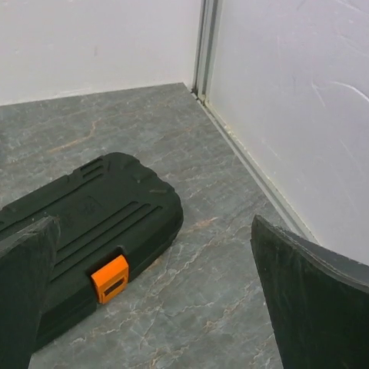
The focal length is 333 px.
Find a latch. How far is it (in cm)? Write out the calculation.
Location: (110, 278)
Edges: (96, 290), (128, 268)
Apparent span = √((128 − 96)² + (290 − 268)²) = 39 px
Actual span ≈ 3.8 cm
Depth = focal length × actual span / apparent span = 333 × 3.8 / 39 = 32.4 cm
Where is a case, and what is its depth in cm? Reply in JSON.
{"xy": [86, 211], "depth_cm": 35.4}
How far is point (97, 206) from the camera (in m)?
0.360
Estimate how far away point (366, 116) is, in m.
0.345
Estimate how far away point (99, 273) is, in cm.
31.2
